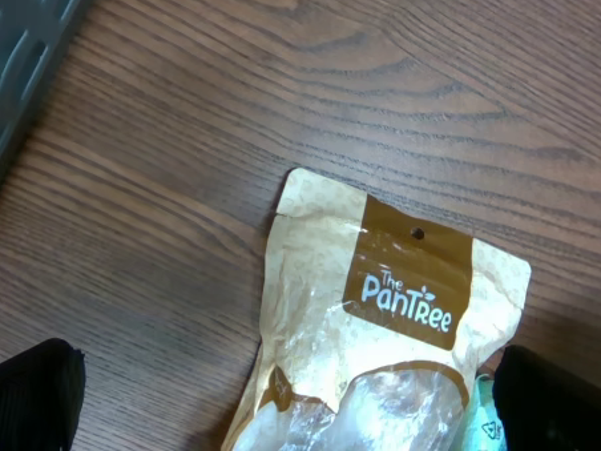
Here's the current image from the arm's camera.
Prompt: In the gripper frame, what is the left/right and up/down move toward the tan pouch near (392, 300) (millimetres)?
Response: 55 to the right and 61 down

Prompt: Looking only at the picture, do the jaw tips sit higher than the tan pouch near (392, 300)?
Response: no

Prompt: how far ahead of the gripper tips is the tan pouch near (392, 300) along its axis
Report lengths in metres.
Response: 0.103

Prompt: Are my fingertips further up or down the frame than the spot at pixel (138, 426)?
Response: up

